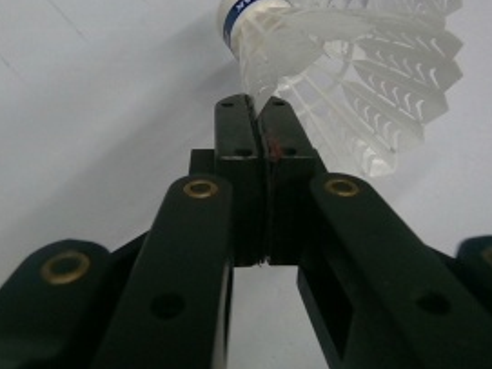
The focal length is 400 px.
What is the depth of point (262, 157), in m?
0.09
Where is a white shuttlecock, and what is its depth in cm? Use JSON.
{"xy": [376, 97], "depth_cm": 13.9}
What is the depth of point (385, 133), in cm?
14.0
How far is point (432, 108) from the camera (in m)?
0.13
